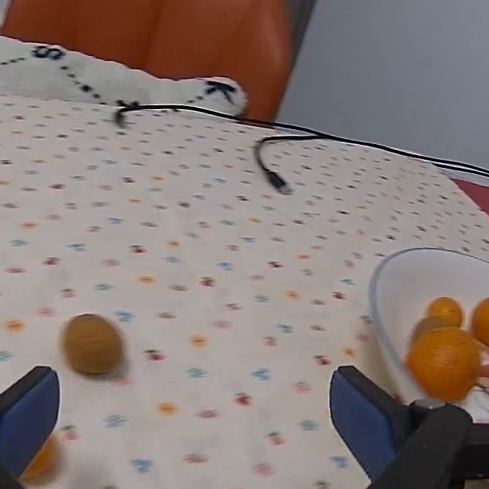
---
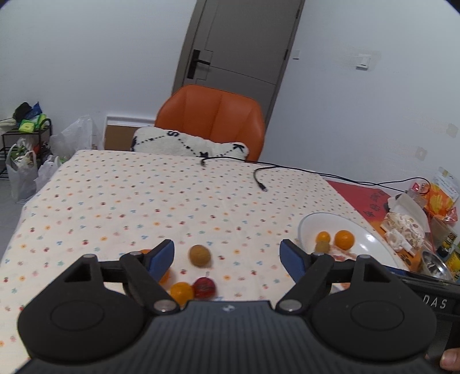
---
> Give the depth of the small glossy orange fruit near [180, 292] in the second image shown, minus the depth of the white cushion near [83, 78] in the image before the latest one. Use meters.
-0.62 m
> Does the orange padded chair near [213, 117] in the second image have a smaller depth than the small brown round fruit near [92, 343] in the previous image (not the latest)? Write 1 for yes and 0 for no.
0
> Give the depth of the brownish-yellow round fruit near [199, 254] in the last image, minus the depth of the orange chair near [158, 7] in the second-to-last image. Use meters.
-0.65 m
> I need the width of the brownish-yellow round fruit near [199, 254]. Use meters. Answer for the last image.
0.03 m
